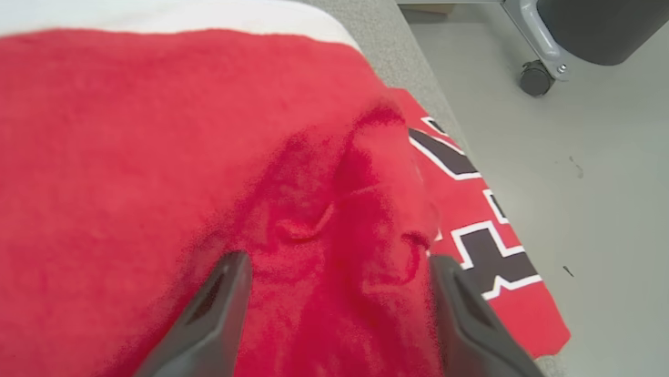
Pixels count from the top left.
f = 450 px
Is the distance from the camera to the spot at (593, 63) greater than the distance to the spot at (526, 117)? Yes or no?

yes

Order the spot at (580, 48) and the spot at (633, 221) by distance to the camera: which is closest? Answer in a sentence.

Of the two, the spot at (580, 48) and the spot at (633, 221), the one nearest the camera is the spot at (633, 221).

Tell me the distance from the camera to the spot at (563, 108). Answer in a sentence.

The camera is separated from the spot at (563, 108) by 35.7 inches.

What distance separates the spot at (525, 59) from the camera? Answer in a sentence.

The scene depth at the spot at (525, 59) is 39.8 inches.

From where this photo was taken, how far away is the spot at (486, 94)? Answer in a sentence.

As far as I can tell, the spot at (486, 94) is 34.8 inches from the camera.

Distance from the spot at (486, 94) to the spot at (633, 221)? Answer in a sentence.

The distance separating the spot at (633, 221) and the spot at (486, 94) is roughly 13.3 inches.

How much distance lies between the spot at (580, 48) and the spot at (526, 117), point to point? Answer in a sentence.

The vector from the spot at (580, 48) to the spot at (526, 117) has a length of 10.9 inches.

